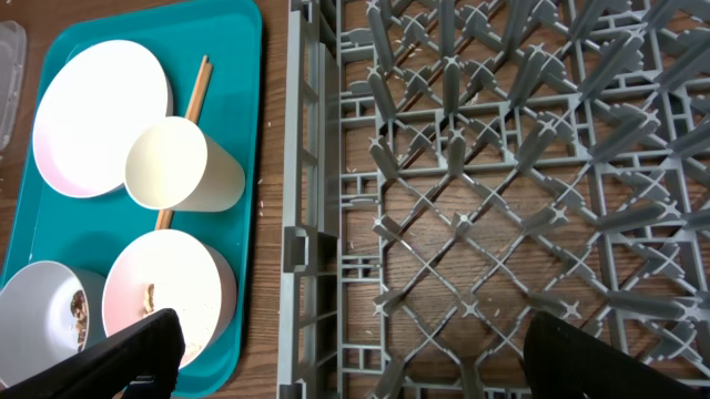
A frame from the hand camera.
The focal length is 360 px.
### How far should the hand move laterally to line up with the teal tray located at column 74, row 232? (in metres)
0.316 m left

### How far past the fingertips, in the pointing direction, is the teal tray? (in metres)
0.277 m

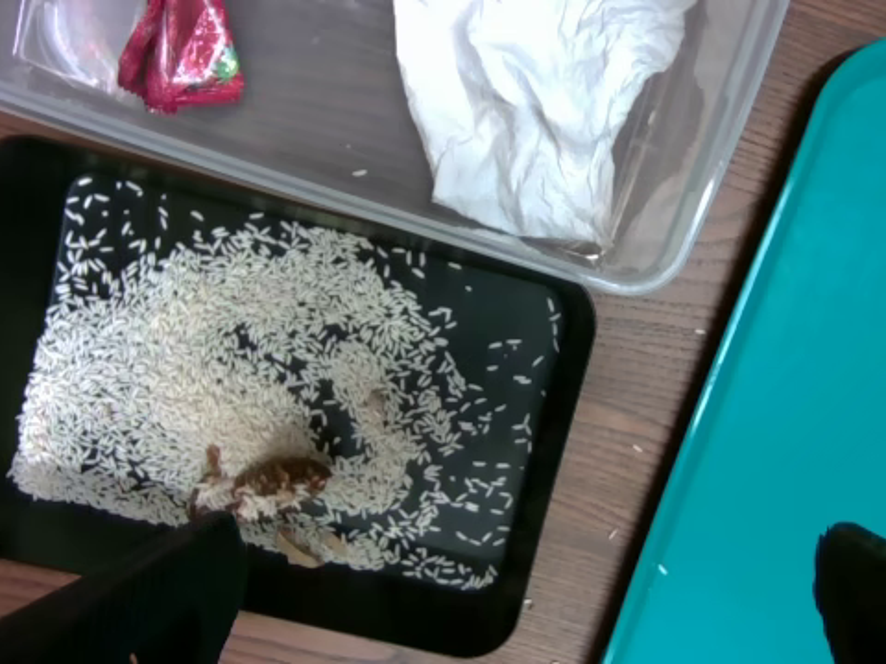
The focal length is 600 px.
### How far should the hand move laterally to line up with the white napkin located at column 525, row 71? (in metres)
0.003 m left

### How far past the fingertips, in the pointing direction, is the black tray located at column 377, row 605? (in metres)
0.149 m

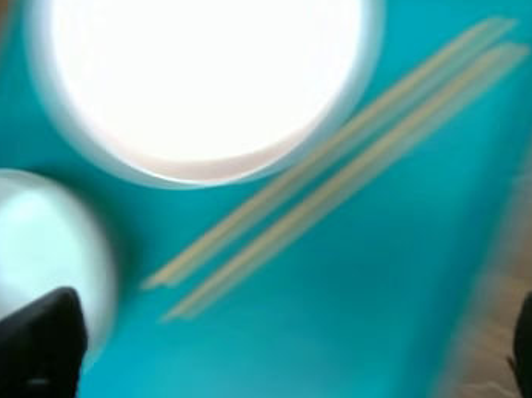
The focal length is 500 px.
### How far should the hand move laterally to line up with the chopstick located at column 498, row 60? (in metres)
0.107 m right

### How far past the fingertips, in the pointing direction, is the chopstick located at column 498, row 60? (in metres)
0.189 m

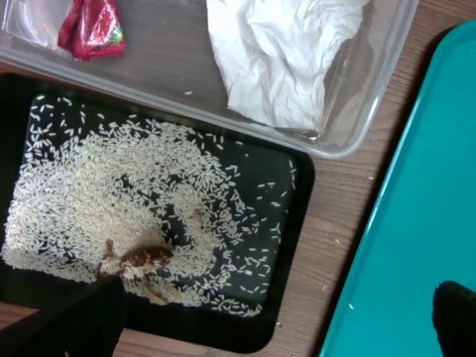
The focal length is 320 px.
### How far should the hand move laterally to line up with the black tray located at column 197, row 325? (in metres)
0.082 m left

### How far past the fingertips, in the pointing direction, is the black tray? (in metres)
0.149 m

